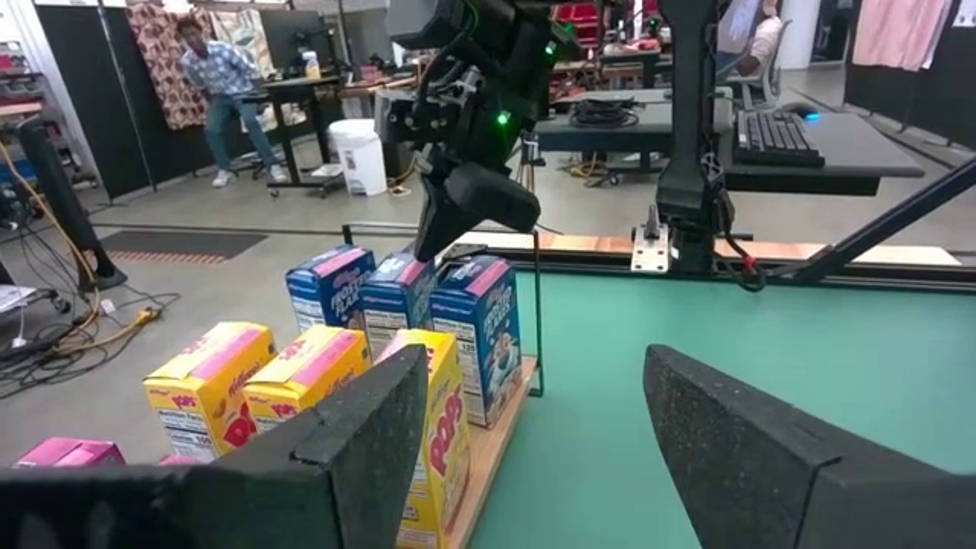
the blue cereal box @ (327, 279) sideways correction:
left 15.1 cm
the blue cereal box @ (327, 279) depth from viewpoint:
41.7 cm
